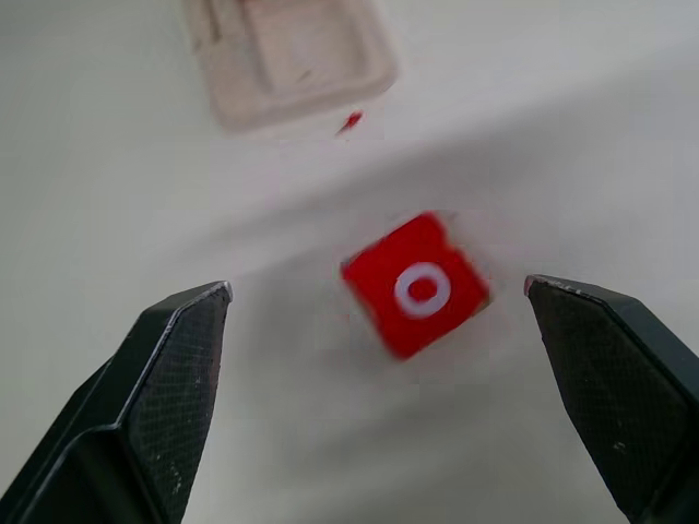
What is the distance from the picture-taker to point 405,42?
0.463ft

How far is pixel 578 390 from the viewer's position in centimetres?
8.2

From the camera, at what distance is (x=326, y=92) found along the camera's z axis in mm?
135

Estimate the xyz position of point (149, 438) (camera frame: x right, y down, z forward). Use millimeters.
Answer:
(-28, 25, 61)

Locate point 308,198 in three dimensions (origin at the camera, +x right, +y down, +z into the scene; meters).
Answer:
(-0.010, -0.019, 0.127)

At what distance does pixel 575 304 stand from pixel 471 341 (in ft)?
0.101

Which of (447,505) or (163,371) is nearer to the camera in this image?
(163,371)

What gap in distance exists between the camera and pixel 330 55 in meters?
0.138

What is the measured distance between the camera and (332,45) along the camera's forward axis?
139 mm

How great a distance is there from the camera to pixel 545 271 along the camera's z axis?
113mm

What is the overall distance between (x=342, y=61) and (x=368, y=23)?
0.057ft

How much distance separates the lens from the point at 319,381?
10.9 cm

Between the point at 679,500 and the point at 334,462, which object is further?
the point at 334,462

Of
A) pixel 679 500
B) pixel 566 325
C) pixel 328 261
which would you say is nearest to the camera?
pixel 679 500

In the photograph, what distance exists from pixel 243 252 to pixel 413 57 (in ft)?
0.274

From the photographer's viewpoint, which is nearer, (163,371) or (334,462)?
(163,371)

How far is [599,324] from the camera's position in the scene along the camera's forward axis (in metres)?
0.075

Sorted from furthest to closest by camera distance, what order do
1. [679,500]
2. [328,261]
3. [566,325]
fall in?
[328,261] > [566,325] > [679,500]

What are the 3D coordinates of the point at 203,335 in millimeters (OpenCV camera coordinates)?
(-27, 14, 83)

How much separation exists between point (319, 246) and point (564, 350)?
0.216 ft

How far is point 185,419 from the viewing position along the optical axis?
2.86 inches

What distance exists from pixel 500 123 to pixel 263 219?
7.7cm
